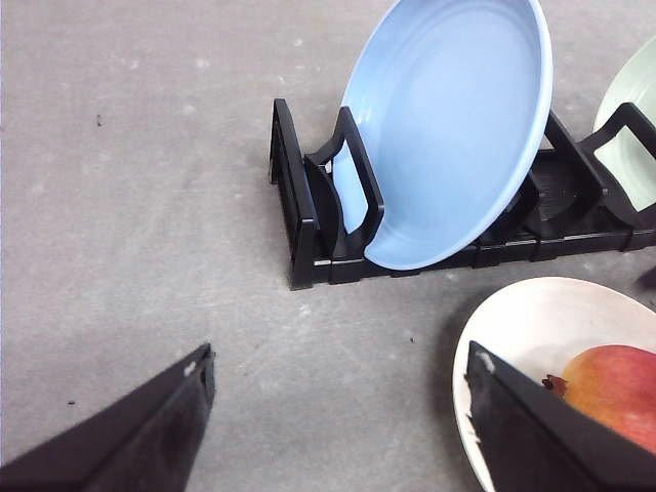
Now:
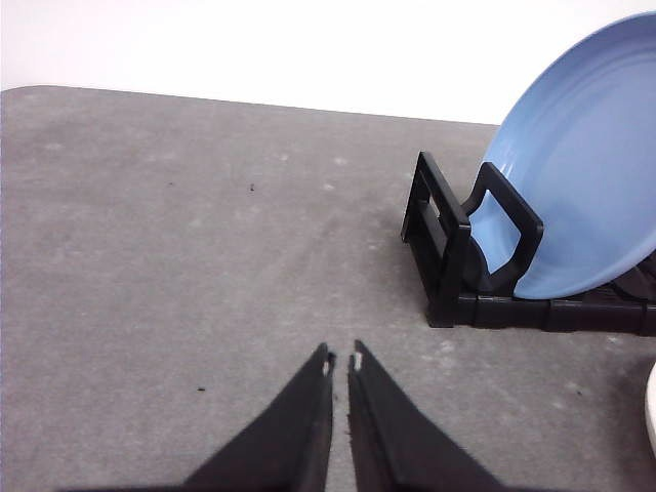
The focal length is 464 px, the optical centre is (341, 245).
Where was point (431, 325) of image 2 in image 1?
[291, 288]
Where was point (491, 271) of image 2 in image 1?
[347, 229]
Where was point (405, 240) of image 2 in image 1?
[272, 182]
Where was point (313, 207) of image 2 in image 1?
[172, 144]
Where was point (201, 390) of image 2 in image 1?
[71, 403]
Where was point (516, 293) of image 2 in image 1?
[366, 255]
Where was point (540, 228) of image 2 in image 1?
[381, 206]
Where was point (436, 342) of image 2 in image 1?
[295, 308]
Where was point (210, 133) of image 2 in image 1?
[39, 32]
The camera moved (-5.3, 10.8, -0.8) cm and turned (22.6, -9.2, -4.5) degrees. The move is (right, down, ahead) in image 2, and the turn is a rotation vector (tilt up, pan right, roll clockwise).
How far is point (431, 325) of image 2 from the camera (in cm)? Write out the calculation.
Match in image 1: (291, 288)
Lens distortion: small
With the camera's turn undone = (291, 288) rotated by (-22.6, 9.2, 4.5) degrees = (354, 488)
Shift in y = 488 - 325 = 163 px
Pixels from centre = 488 - 245 = 243 px
Depth = (focal length * move down - pixels from centre * move ahead) / shift = (464 * 10.8 - 243 * (-0.8)) / 163 = (5011.2 - (-194.4)) / 163 = 5205.6 / 163 = 31.9 cm
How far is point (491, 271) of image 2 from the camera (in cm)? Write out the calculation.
Match in image 1: (347, 229)
Lens distortion: small
With the camera's turn undone = (347, 229) rotated by (-22.6, 9.2, 4.5) degrees = (420, 425)
Shift in y = 425 - 271 = 154 px
Pixels from centre = 425 - 245 = 180 px
Depth = (focal length * move down - pixels from centre * move ahead) / shift = (464 * 10.8 - 180 * (-0.8)) / 154 = (5011.2 - (-144)) / 154 = 5155.2 / 154 = 33.5 cm
